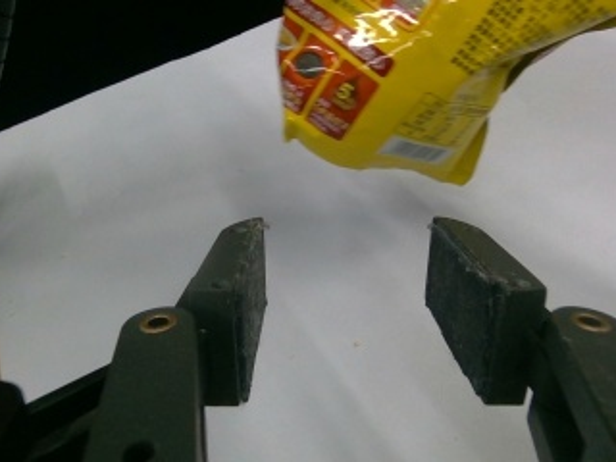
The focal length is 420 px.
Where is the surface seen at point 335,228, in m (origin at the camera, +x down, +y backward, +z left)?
(-0.002, -0.226, -0.015)

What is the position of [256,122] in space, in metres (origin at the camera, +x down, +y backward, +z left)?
(-0.079, -0.303, 0.037)

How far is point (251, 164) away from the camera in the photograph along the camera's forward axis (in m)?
0.272

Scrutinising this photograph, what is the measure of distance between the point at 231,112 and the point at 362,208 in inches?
5.69

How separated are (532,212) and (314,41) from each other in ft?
0.460

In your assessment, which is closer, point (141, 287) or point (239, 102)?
point (141, 287)

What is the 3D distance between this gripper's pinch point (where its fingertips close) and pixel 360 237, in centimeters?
10.9

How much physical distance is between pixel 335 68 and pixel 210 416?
0.479 ft

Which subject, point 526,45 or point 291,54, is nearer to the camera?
point 526,45

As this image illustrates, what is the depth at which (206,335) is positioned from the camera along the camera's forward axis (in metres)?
0.075

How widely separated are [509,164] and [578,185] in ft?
0.120

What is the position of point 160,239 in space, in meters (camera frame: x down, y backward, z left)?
(0.005, -0.241, 0.085)

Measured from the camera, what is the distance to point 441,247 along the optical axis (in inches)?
3.73

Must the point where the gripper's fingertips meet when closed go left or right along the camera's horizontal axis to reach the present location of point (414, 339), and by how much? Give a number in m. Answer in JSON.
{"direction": "right", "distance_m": 0.035}

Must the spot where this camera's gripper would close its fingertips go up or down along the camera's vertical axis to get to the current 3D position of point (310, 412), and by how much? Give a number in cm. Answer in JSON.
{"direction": "down", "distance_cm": 6.4}

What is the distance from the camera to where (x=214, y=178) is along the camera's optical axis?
0.885 ft

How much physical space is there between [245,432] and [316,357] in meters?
0.041

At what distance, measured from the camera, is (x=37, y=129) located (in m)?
0.347

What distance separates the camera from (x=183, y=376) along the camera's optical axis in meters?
0.060

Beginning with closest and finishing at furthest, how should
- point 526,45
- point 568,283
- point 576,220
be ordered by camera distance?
1. point 526,45
2. point 568,283
3. point 576,220

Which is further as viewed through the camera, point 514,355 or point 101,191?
point 101,191

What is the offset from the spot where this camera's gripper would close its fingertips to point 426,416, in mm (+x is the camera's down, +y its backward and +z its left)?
(62, -46, -35)

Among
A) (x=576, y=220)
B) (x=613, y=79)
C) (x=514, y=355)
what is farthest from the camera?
(x=613, y=79)

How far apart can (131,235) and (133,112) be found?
0.456 feet

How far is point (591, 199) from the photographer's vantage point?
21.0 cm

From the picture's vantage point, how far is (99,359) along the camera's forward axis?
198 mm

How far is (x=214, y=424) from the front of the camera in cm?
16.9
